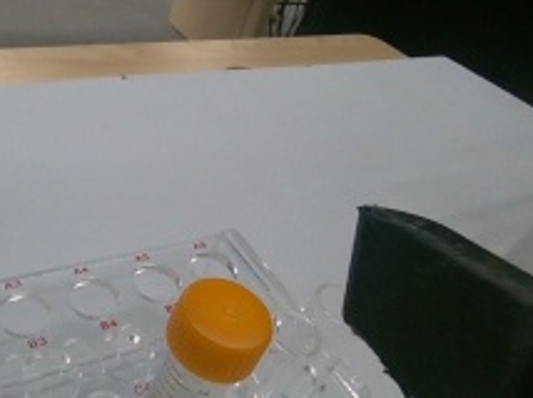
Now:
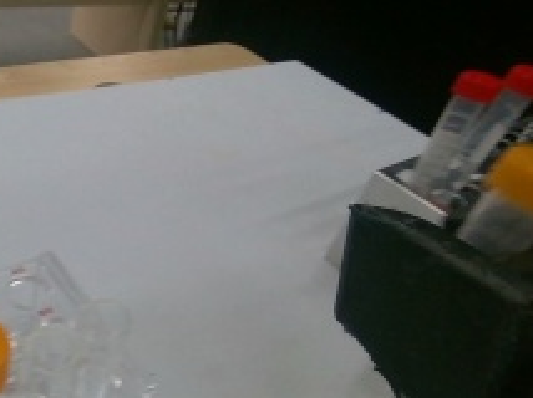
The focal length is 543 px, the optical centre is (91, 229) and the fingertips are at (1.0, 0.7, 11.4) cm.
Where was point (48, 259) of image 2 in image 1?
[231, 237]
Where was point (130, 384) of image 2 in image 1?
[338, 381]
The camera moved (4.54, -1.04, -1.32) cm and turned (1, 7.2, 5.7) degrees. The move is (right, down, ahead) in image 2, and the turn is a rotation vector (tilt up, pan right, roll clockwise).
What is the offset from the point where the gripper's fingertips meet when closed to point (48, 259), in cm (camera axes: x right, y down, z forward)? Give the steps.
Match in image 1: (231, 237)
Lens distortion: small
Without the rotation = (231, 237) rotated by (-1, -7.2, -5.7) degrees = (161, 236)
Parallax in x = 161 - 48 = 113 px
Pixels from centre = 161 - 91 = 70 px
Depth = (focal length * move right - pixels from centre * move ahead) / parallax = (543 * 4.54 - 70 * (-1.32)) / 113 = (2465.22 - (-92.4)) / 113 = 2557.62 / 113 = 22.6 cm
Right of the camera = (x - centre x) * depth / focal length = (48 - 91) * 22.6 / 543 = -1.8 cm
Down from the camera = (y - centre y) * depth / focal length = (259 - 229) * 22.6 / 543 = 1.2 cm
From the fingertips = (right, down, depth) - fingertips = (-1.8, 1.2, 22.6) - (1.0, 0.7, 11.4) = (-2.8, 0.5, 11.2) cm
Between the fingers? no
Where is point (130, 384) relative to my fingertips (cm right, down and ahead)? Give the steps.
Match in image 1: (338, 381)
Lens distortion: small
Without the rotation = (338, 381) rotated by (-1, -7.2, -5.7) degrees = (274, 363)
Parallax in x = 274 - 130 = 144 px
Pixels from centre = 274 - 91 = 183 px
Depth = (focal length * move right - pixels from centre * move ahead) / parallax = (543 * 4.54 - 183 * (-1.32)) / 144 = (2465.22 - (-241.56)) / 144 = 2706.78 / 144 = 18.8 cm
Right of the camera = (x - centre x) * depth / focal length = (130 - 91) * 18.8 / 543 = 1.4 cm
Down from the camera = (y - centre y) * depth / focal length = (384 - 229) * 18.8 / 543 = 5.4 cm
From the fingertips = (right, down, depth) - fingertips = (1.4, 5.4, 18.8) - (1.0, 0.7, 11.4) = (0.4, 4.7, 7.4) cm
Between the fingers? no
